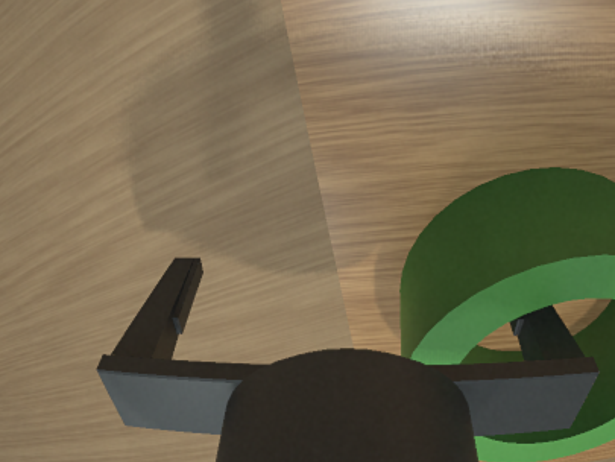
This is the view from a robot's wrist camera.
In camera coordinates, pixel (x=32, y=22) has a depth of fifteen centimetres.
In camera coordinates, pixel (x=151, y=251) has a depth of twenty centimetres.
In camera coordinates, pixel (x=588, y=181) has a depth of fifteen centimetres.
